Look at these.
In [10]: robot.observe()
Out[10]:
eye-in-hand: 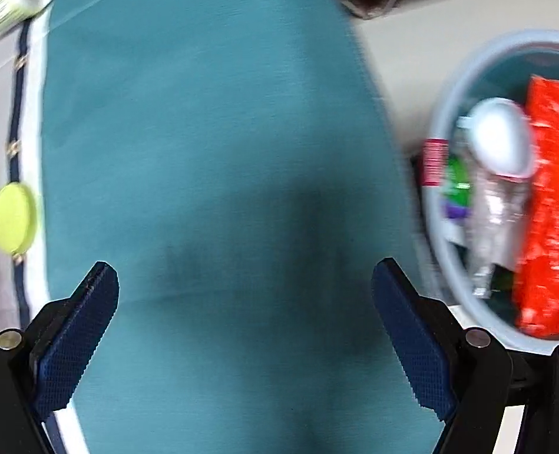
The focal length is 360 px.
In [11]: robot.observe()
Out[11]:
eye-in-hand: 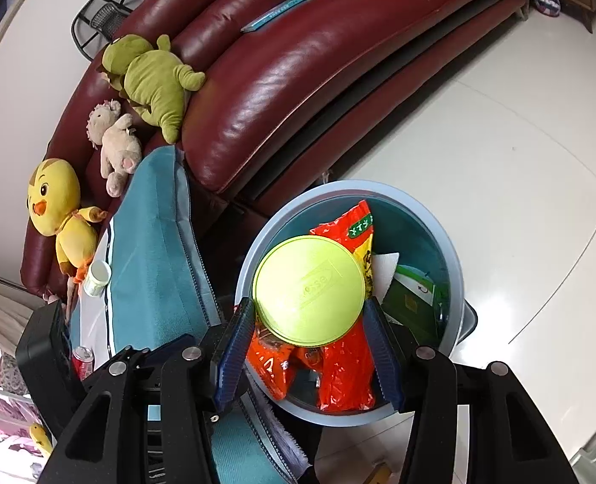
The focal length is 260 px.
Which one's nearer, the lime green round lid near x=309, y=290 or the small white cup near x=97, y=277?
lime green round lid
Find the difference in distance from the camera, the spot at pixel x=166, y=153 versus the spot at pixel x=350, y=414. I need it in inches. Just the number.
12.5
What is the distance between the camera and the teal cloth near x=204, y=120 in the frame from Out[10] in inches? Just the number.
7.4
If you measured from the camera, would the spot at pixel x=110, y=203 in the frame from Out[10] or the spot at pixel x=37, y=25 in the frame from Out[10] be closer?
spot at pixel x=110, y=203 in the frame from Out[10]
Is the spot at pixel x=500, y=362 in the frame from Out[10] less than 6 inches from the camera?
Yes
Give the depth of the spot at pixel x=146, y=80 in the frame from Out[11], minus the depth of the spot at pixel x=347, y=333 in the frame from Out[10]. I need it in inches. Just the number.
16.9
